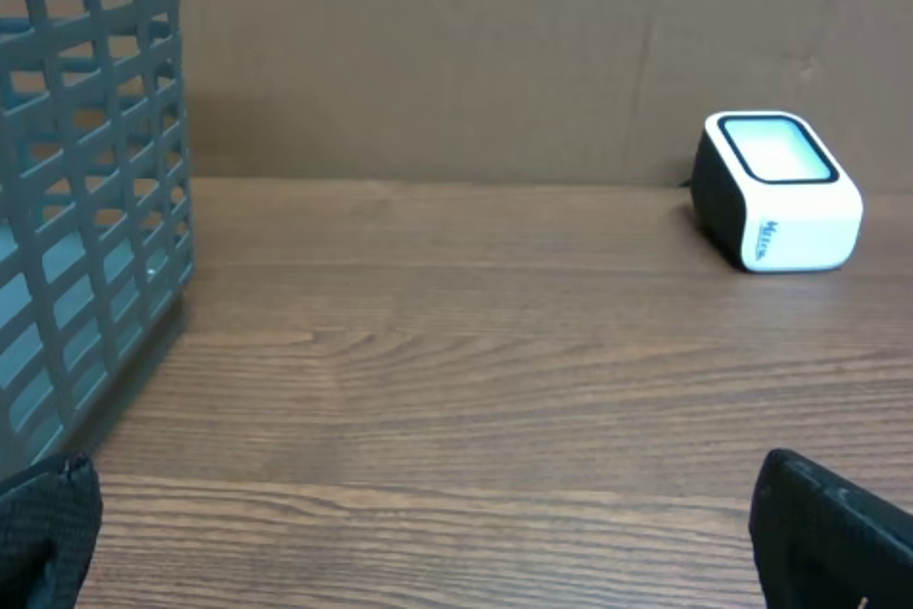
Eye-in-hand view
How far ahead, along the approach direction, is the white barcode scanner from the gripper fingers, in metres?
0.355 m
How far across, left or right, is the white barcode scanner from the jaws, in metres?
right by 0.262 m
